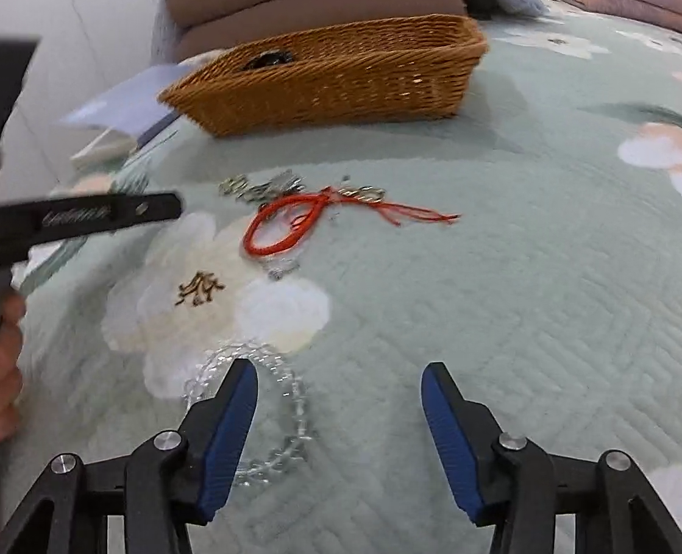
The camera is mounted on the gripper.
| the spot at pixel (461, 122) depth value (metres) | 0.263 |
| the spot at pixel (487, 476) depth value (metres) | 0.067 |
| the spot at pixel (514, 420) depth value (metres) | 0.113 |
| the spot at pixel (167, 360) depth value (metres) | 0.162 |
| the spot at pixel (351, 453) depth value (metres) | 0.119 |
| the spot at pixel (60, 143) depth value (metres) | 0.956 |
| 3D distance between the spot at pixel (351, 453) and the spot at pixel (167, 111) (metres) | 0.476 |
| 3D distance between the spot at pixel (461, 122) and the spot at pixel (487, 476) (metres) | 0.262 |
